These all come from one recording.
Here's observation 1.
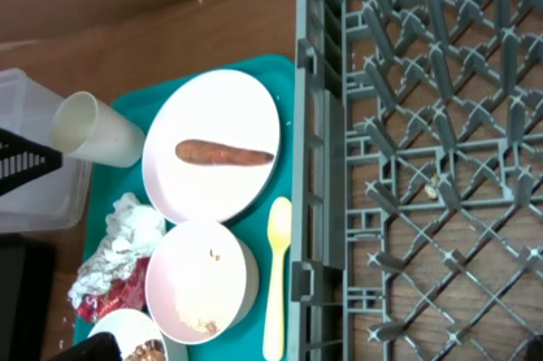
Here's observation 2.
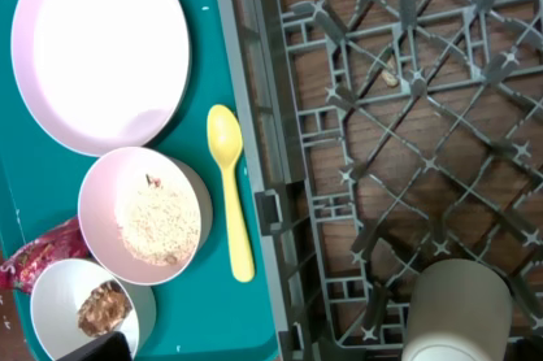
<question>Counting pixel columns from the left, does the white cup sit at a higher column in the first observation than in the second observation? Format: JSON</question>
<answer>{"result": "no"}</answer>
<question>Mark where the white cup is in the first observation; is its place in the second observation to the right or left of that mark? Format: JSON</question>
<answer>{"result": "right"}</answer>
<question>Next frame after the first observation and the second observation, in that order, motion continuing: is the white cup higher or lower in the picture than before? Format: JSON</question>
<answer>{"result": "lower"}</answer>
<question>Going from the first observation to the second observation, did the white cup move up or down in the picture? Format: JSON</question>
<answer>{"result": "down"}</answer>
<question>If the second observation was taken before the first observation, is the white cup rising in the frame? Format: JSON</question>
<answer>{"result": "yes"}</answer>
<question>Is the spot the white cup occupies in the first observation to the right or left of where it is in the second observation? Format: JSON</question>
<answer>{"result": "left"}</answer>
